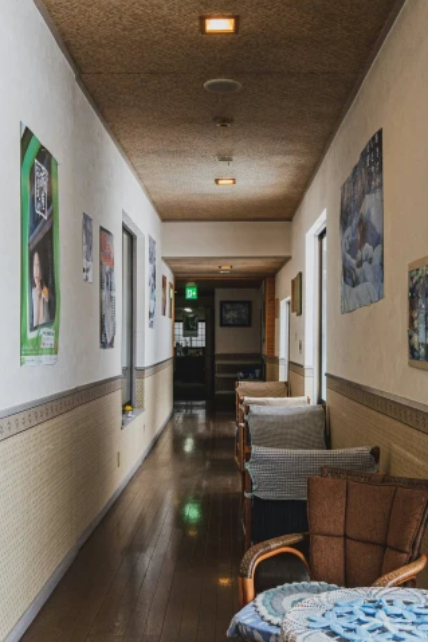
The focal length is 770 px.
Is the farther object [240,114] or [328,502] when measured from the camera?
[240,114]

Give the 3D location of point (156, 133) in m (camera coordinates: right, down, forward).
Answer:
(-0.47, -1.53, 6.31)

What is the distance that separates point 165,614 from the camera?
375 centimetres

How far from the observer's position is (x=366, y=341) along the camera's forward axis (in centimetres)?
460

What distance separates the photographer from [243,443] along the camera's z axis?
19.6 feet

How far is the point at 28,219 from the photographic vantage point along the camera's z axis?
3621 millimetres

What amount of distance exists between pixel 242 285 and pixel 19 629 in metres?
16.4

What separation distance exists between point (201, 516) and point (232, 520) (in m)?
0.28

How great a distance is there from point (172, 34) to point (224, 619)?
3077mm

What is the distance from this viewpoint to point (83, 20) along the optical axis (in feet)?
13.3

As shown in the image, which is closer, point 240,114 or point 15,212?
point 15,212

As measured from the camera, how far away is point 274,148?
6758mm

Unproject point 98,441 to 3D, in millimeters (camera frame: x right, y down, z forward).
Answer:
(-830, 866, 5526)

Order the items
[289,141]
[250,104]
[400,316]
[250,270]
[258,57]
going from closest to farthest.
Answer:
[400,316]
[258,57]
[250,104]
[289,141]
[250,270]

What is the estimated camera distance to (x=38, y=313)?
3.78 meters

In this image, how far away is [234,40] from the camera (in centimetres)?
434

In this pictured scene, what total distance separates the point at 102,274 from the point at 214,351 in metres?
14.4

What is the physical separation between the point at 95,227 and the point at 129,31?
5.24 feet

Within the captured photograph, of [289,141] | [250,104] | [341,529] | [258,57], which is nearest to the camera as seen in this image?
[341,529]

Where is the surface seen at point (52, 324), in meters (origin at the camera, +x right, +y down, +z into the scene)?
(-0.85, 0.02, 4.08)

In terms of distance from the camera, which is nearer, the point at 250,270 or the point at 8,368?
the point at 8,368

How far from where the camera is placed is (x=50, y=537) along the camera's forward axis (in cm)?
406

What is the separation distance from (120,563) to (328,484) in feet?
6.37
